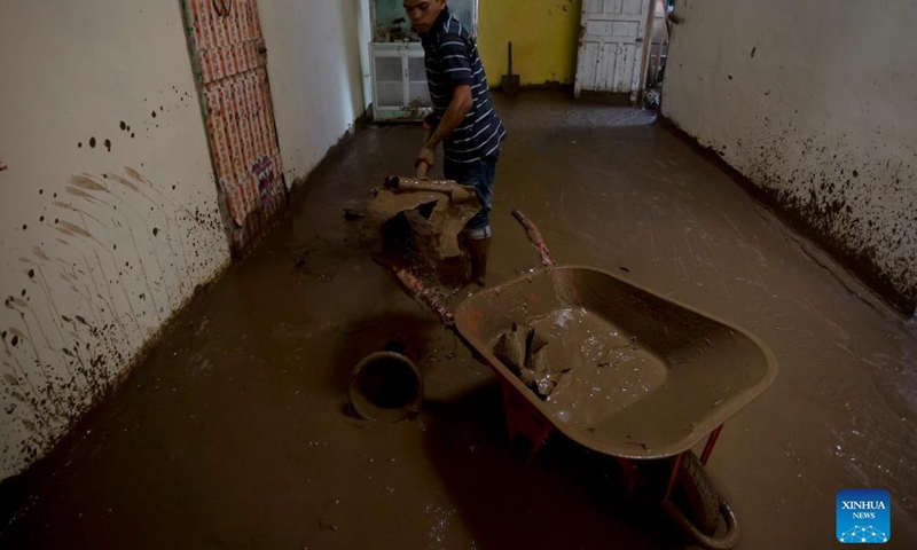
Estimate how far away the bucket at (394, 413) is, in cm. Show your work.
Endpoints: (347, 387), (424, 387)
True span ≈ 31.9 cm
Apparent span = 424 - 347 = 77 px
Focal length ≈ 530 px
Distance = focal length * true span / apparent span = 530 * 31.9 / 77 = 219.6 cm
